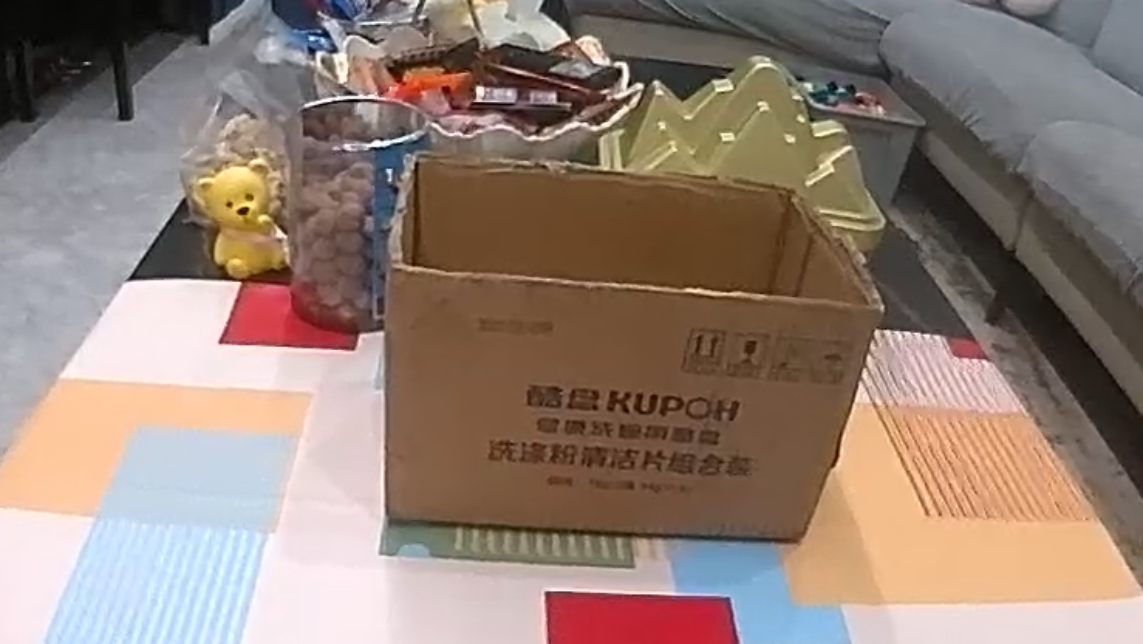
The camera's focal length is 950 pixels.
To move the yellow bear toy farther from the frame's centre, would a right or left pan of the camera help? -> Right.
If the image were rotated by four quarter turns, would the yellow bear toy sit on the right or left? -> Left.
